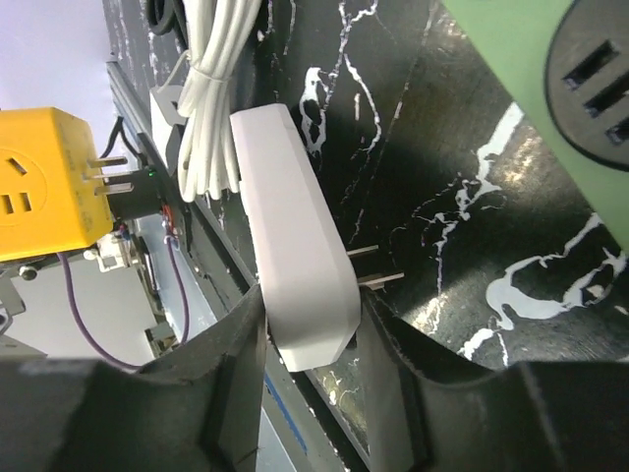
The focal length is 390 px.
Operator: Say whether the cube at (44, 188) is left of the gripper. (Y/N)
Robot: Y
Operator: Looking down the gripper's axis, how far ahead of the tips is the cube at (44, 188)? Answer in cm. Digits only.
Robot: 4
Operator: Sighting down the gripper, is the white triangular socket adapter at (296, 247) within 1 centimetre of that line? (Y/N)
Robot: N
